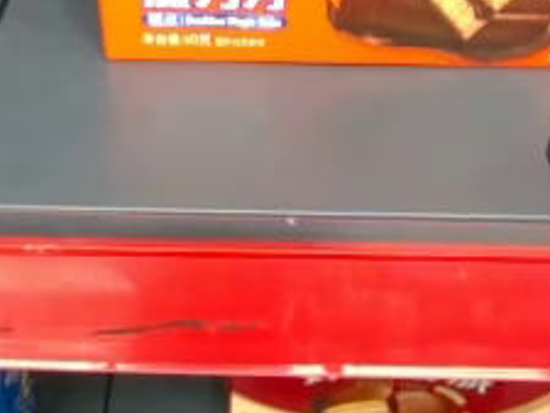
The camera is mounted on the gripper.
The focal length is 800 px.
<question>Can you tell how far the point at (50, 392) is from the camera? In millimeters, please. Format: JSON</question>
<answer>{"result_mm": 673}</answer>
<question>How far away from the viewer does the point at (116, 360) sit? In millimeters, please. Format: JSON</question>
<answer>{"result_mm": 241}</answer>
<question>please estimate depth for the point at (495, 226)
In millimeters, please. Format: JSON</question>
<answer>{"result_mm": 238}</answer>
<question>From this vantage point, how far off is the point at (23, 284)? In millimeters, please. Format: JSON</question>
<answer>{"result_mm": 231}</answer>
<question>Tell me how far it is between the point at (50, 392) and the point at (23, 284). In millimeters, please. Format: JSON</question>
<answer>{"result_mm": 477}</answer>
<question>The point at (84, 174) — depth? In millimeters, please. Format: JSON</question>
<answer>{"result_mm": 243}</answer>
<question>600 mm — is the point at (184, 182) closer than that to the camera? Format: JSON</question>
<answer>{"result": true}</answer>
